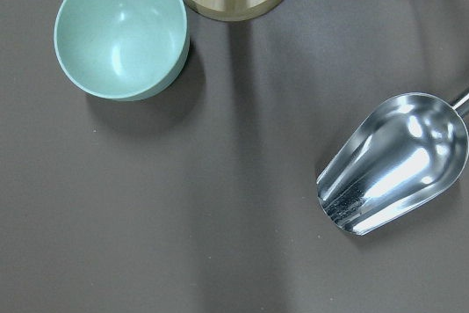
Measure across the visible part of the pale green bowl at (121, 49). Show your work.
True span ≈ 13.2 cm
Opposite edges: (55, 49), (188, 49)
Apparent span = 188 - 55 = 133 px
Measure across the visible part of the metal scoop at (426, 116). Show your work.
True span ≈ 8.1 cm
Opposite edges: (404, 94), (466, 157)
Apparent span = √((466 - 404)² + (157 - 94)²) = 88 px
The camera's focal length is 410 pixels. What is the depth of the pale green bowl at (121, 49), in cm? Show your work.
Distance from the camera = focal length · true span / apparent span = 410 · 13.2 / 133 = 40.7 cm
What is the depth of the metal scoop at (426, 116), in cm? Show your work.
Distance from the camera = focal length · true span / apparent span = 410 · 8.1 / 88 = 37.7 cm
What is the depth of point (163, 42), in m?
0.439
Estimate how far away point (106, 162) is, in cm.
44.5
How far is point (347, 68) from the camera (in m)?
0.424
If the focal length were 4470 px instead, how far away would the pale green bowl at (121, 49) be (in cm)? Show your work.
Distance from the camera = focal length · true span / apparent span = 4470 · 13.2 / 133 = 443.6 cm
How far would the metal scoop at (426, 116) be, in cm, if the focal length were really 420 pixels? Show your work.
Distance from the camera = focal length · true span / apparent span = 420 · 8.1 / 88 = 38.7 cm
